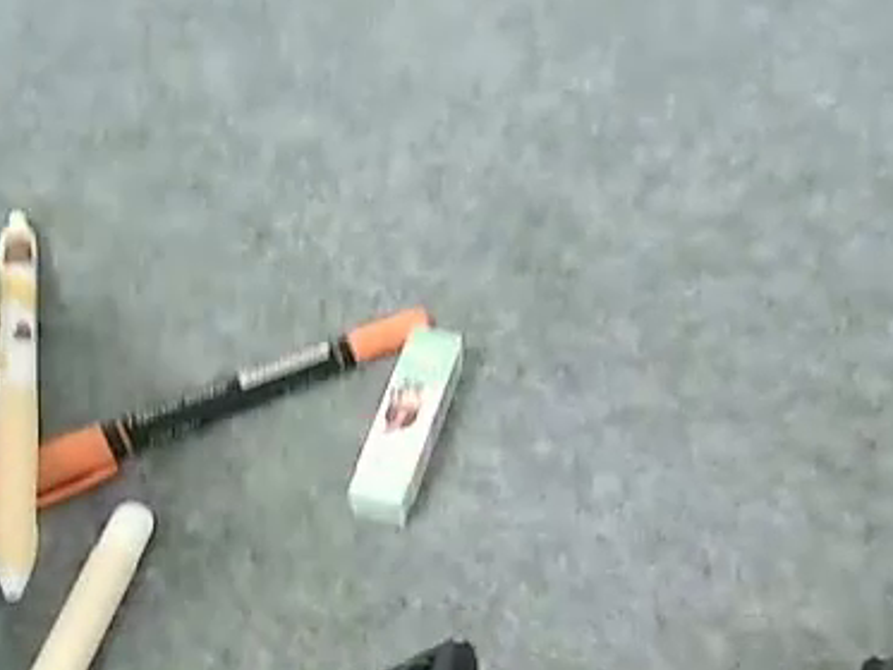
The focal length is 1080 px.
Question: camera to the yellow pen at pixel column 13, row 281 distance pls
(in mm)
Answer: Looks like 328 mm.

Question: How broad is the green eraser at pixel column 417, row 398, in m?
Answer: 0.018 m wide.

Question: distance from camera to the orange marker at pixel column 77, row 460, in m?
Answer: 0.301 m or so.

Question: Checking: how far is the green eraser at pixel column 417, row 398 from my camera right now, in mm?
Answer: That's 318 mm.

